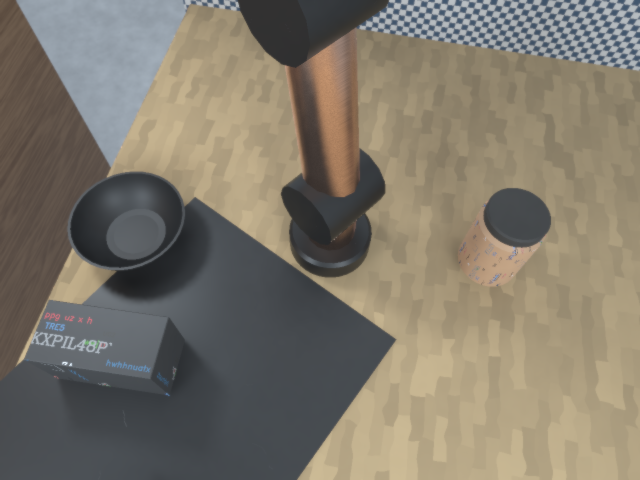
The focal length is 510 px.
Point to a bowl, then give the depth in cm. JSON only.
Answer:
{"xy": [126, 221], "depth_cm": 63.6}

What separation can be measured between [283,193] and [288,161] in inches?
6.85

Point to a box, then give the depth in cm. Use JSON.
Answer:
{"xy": [107, 347], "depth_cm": 48.8}

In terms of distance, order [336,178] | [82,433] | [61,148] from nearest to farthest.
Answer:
[336,178]
[82,433]
[61,148]

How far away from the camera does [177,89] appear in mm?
750

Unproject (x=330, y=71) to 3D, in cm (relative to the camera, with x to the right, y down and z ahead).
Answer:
(0.8, -12.4, 37.7)

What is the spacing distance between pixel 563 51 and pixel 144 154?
25.27 inches

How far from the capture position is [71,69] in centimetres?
162.0

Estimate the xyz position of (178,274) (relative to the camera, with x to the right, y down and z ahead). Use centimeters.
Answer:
(-16.8, 4.1, 60.8)

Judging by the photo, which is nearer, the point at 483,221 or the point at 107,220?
the point at 483,221

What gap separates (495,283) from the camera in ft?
1.95

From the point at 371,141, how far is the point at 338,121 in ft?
0.99

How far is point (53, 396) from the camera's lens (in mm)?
538

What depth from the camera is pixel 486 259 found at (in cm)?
55.7

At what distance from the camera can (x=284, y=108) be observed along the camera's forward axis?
2.416 ft

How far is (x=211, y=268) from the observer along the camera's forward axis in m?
0.61

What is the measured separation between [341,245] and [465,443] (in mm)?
246

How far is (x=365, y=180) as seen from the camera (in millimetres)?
510

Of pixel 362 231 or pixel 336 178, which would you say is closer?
pixel 336 178
